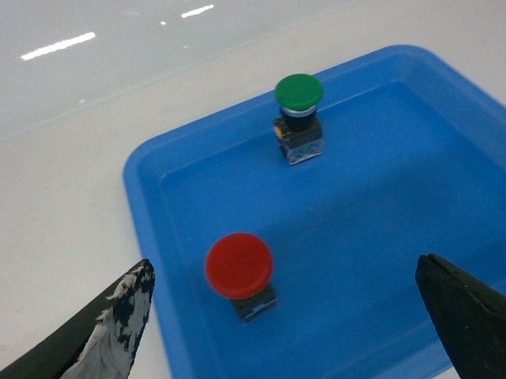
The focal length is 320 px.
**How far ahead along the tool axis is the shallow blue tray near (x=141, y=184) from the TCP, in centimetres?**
About 16.9 cm.

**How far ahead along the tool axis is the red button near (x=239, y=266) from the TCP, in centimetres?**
About 5.8 cm.

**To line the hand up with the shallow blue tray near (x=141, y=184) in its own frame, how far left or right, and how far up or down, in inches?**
Go 4.5 in to the left and 2.5 in down.

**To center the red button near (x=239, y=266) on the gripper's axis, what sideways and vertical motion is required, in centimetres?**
To center the red button near (x=239, y=266) on the tool axis, the gripper moves 2.1 cm to the left and 5.6 cm down.

